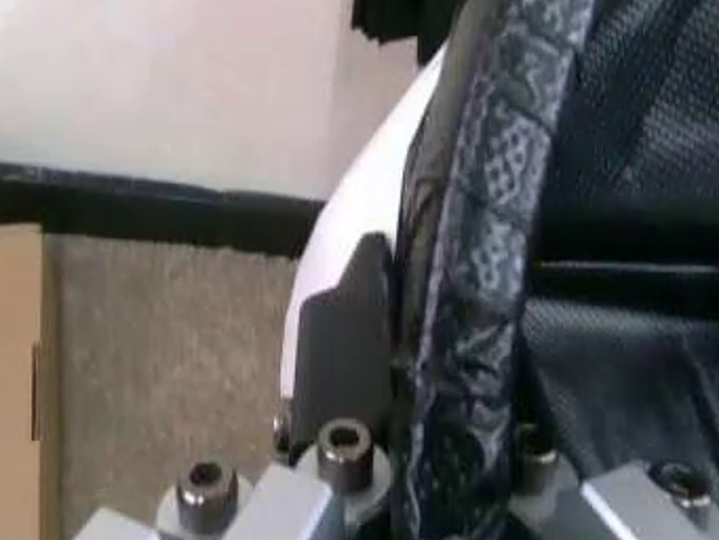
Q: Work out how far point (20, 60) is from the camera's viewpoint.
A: 42.5 cm or so.
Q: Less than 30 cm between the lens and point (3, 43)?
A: nope
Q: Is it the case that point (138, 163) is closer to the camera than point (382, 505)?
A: nope
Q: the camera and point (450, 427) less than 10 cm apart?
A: yep
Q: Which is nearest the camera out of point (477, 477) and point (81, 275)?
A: The nearer one is point (477, 477).
